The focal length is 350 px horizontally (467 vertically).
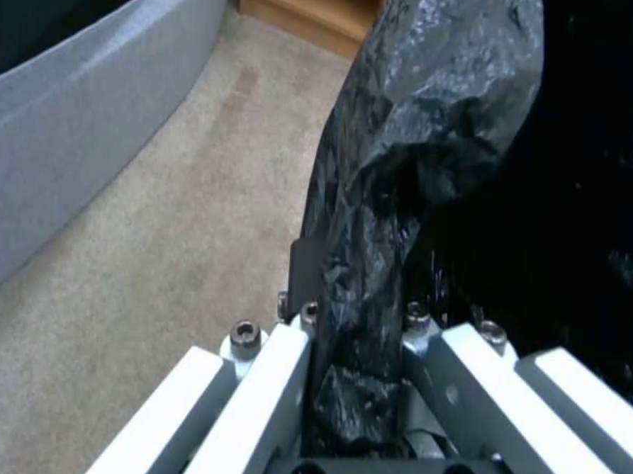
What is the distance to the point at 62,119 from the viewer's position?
45.6 centimetres

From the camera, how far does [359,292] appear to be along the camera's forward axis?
0.298 ft

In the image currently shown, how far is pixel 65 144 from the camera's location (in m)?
0.474

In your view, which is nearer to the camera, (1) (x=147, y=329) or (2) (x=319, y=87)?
(1) (x=147, y=329)

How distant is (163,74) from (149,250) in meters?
0.258

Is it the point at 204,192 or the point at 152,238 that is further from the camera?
the point at 204,192

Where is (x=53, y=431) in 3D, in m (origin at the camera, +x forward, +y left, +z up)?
(0.399, 0.306, -0.170)

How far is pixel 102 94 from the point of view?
50.8 cm

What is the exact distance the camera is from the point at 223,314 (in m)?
0.528

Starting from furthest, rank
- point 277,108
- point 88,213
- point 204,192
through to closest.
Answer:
1. point 277,108
2. point 204,192
3. point 88,213

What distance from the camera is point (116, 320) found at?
0.480 meters

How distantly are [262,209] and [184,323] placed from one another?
21.8 cm

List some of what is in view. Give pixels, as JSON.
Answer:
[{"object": "bag", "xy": [424, 154]}]

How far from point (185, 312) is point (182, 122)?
335 millimetres

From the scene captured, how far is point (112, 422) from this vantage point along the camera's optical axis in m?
0.420

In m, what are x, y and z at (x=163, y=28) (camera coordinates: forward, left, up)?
(0.595, 0.266, 0.272)

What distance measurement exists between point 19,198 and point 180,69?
348 millimetres

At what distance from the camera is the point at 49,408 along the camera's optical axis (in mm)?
409
